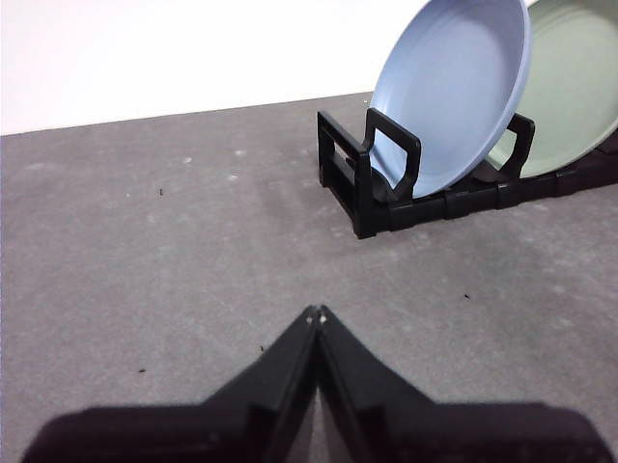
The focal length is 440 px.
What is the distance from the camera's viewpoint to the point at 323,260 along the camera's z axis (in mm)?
353

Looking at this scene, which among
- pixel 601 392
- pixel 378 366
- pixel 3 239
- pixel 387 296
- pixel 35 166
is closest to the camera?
pixel 378 366

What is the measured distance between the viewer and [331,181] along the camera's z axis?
454mm

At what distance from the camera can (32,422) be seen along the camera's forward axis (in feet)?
0.789

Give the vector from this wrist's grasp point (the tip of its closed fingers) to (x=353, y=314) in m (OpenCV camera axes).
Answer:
(0.026, 0.030, 0.167)

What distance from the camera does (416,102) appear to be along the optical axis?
1.460 ft

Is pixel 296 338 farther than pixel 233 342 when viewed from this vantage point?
No

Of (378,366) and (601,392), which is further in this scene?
(601,392)

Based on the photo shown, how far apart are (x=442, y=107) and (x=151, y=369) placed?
0.328 metres

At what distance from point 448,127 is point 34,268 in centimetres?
37.3

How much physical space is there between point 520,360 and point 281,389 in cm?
22.3

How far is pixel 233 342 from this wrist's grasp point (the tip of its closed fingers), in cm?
16.6

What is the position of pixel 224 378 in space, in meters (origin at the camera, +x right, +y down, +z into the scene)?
(-0.054, 0.087, 0.260)

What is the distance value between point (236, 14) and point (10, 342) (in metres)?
0.545

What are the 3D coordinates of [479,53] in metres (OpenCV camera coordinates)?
(0.139, -0.153, 0.376)

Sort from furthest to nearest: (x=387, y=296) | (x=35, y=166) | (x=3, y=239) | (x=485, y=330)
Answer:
(x=35, y=166), (x=3, y=239), (x=387, y=296), (x=485, y=330)

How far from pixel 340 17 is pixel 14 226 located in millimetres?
541

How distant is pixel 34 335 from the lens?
0.297 meters

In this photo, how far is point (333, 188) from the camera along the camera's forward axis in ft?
1.474

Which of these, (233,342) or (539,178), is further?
(539,178)

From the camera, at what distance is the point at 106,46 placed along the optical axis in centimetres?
63.3

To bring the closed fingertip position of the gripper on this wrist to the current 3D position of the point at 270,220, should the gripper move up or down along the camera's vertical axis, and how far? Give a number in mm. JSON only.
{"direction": "up", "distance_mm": 38}

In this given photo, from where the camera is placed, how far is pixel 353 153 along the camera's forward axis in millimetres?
352

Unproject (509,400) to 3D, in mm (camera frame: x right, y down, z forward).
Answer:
(104, 91, 238)

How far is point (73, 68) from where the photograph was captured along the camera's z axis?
0.636 meters

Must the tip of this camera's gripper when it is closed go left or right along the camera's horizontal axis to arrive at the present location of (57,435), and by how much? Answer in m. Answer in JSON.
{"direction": "left", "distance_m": 0.031}

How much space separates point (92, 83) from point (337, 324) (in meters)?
0.677
